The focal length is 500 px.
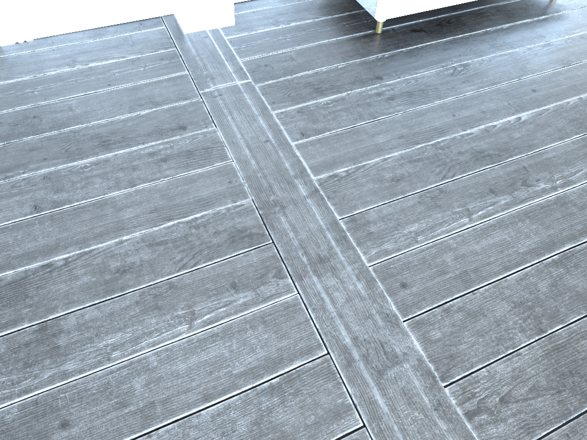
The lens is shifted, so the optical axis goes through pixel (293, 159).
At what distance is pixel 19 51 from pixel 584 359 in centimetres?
216

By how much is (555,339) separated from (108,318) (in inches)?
43.7

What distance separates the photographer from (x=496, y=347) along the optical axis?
1.23m

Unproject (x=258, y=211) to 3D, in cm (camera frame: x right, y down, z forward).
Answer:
(-11, 15, 151)

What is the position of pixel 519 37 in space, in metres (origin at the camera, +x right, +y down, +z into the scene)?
(1.00, -0.54, 2.23)

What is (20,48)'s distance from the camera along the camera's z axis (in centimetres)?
202

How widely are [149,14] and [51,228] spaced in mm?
1136

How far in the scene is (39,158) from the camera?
161cm

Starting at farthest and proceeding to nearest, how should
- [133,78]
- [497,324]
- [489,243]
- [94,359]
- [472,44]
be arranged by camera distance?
[472,44]
[133,78]
[489,243]
[497,324]
[94,359]

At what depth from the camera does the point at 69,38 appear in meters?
2.08

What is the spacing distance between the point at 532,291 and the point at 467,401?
0.37 meters

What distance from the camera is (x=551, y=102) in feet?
6.30

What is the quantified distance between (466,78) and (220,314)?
134 centimetres

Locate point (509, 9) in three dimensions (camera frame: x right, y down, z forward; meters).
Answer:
(1.03, -0.72, 2.40)

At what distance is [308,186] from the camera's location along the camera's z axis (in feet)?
5.15

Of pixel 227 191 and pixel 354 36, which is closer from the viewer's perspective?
pixel 227 191

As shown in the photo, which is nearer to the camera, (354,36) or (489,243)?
(489,243)

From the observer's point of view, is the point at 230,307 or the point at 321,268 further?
the point at 321,268

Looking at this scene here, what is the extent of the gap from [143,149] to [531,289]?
123cm

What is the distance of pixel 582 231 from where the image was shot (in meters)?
1.49

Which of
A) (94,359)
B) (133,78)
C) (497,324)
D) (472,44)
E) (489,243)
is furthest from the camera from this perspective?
(472,44)

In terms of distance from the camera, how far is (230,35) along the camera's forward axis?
215 centimetres

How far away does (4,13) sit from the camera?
76.8 inches
